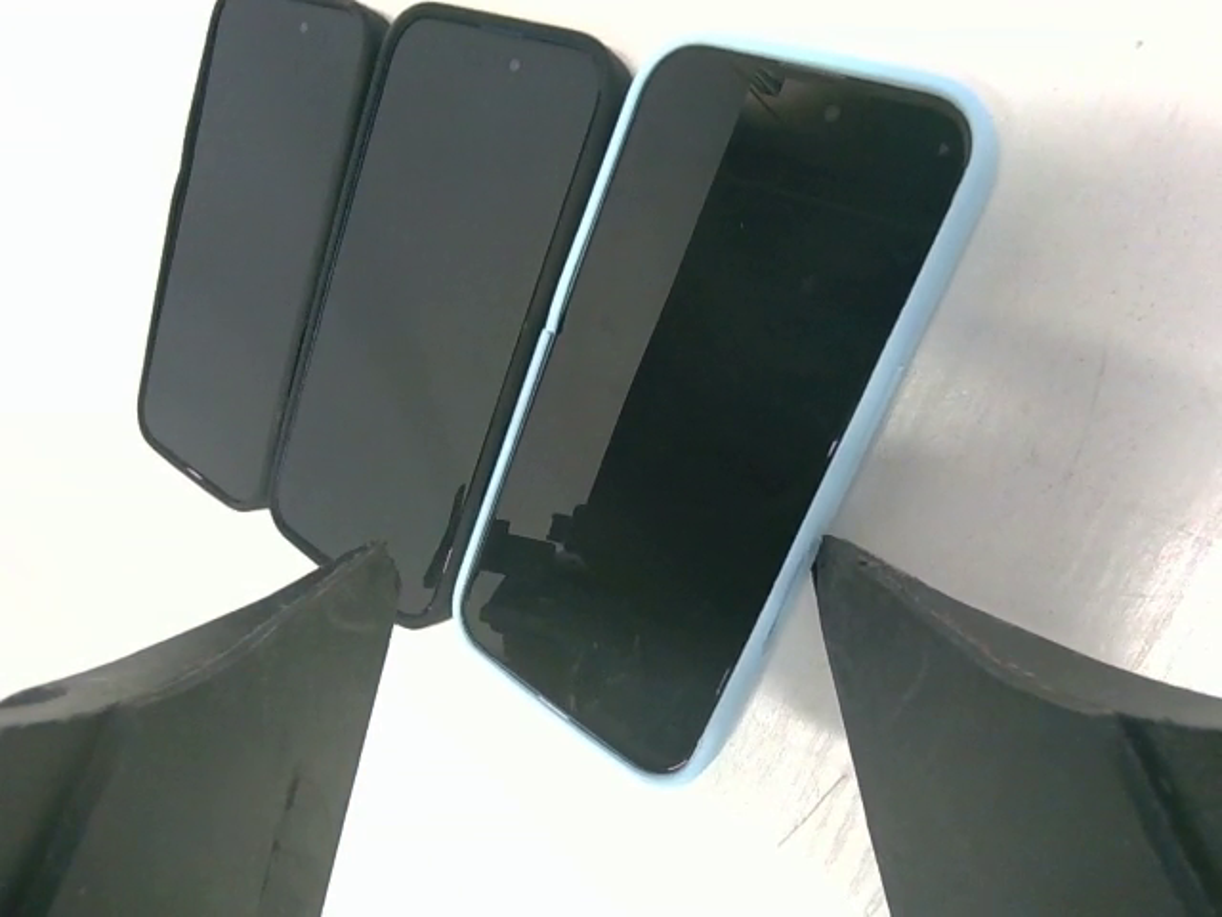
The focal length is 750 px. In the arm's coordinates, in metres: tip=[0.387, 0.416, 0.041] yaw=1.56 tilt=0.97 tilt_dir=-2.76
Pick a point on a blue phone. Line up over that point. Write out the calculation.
Blue phone: at (787, 201)
Where the gripper would land: (634, 550)
Error right in the picture ~ 0.034 m
Error up in the picture ~ 0.067 m
Picture right, in the arm's axes = (cos(yaw), sin(yaw)) = (cos(1.56), sin(1.56)) = (0.011, 1.000)
Picture up, in the arm's axes = (-sin(yaw), cos(yaw)) = (-1.000, 0.011)
Move = error right * picture right + error up * picture up = 0.034 * (0.011, 1.000) + 0.067 * (-1.000, 0.011) = (-0.067, 0.035) m
New position = tip + move = (0.387, 0.416) + (-0.067, 0.035) = (0.320, 0.451) m
Distance to move = sqrt((-0.067)**2 + 0.035**2) = 0.076 m
Lined up already (within 0.02 m)? 0.076 >= 0.02, so no
